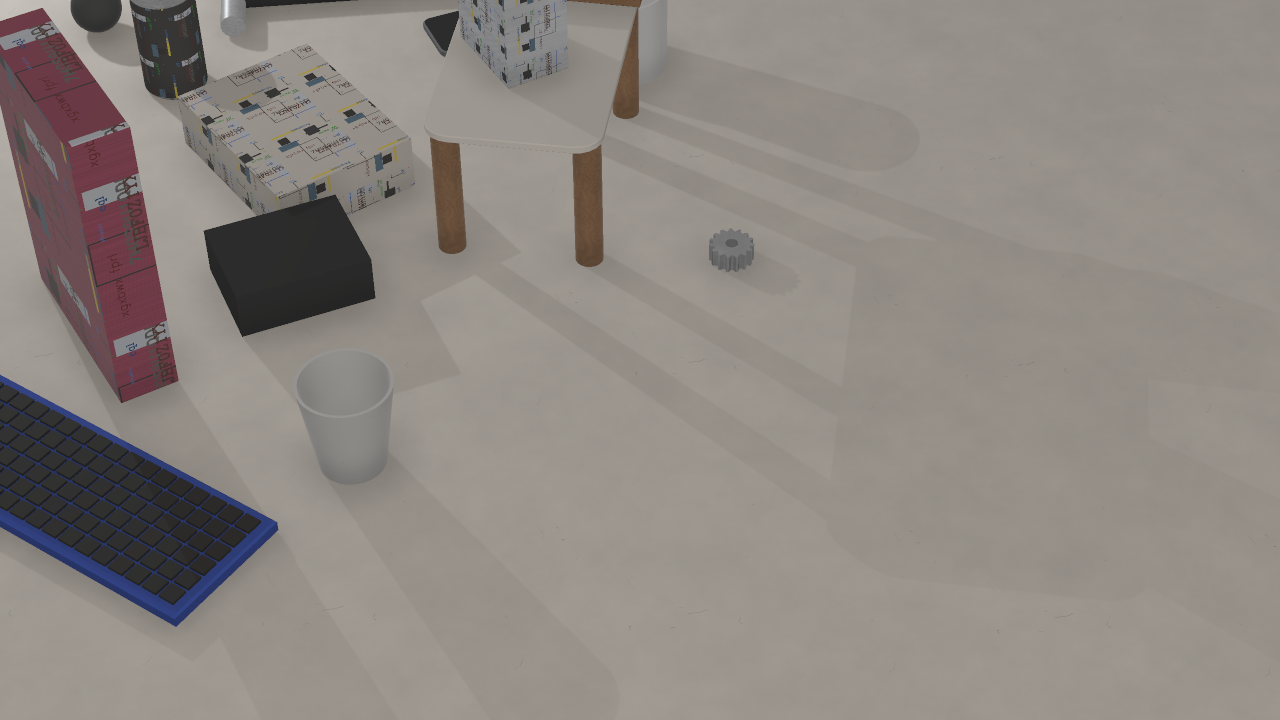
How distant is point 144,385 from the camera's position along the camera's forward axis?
2.139 m

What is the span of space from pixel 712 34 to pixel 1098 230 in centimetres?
49.6

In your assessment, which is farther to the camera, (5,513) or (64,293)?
(64,293)

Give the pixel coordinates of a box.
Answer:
(289,265)

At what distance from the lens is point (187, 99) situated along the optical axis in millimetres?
2368

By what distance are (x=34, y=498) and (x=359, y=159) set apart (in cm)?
48.2

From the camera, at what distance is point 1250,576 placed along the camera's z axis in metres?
1.982

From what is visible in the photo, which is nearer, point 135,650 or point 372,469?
point 135,650

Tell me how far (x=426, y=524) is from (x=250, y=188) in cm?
46.4

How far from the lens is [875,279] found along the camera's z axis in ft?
7.407

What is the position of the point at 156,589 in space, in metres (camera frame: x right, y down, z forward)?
(-0.401, 0.190, 1.953)

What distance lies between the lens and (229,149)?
2313mm

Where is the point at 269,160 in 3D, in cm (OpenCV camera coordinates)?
(-36.1, -19.4, 229.7)

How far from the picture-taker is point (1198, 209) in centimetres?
233.2

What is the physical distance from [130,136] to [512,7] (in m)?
0.389

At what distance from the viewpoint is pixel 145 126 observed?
2435 millimetres

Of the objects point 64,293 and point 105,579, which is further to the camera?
point 64,293

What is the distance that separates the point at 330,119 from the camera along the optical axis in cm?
234.4

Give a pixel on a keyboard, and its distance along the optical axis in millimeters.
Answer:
(117, 509), 2019 millimeters
